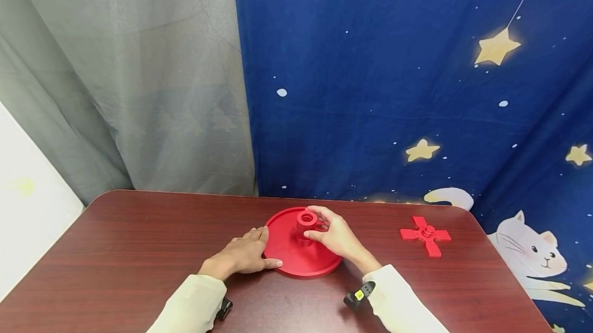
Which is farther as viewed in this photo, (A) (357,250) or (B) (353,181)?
(B) (353,181)

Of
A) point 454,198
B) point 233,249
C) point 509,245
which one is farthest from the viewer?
point 454,198

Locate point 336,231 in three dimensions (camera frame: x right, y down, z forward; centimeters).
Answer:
(7.4, 13.4, 45.8)

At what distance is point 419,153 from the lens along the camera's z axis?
566 millimetres

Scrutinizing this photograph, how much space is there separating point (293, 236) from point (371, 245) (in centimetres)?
18.4

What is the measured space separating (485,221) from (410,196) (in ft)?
0.721

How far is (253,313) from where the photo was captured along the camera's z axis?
0.447 meters

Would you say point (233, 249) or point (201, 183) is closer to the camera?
point (233, 249)

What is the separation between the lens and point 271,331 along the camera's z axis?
428 mm

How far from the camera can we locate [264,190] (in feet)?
2.175

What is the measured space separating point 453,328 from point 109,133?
883 mm

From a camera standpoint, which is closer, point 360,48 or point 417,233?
point 360,48

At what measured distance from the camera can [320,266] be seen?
20.43 inches

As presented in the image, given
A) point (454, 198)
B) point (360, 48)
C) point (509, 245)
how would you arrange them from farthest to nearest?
point (454, 198) > point (509, 245) > point (360, 48)

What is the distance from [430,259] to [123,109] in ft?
2.424

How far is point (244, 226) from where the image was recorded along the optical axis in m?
0.596

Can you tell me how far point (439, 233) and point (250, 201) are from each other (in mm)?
494

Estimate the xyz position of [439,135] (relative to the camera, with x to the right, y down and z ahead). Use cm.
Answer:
(31.6, -7.8, 53.4)

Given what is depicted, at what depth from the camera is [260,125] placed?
523mm

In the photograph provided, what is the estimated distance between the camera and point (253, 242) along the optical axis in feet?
1.606

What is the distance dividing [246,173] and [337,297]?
1.185ft

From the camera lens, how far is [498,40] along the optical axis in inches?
15.85

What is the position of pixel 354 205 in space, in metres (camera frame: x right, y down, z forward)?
(0.162, 0.121, 0.683)
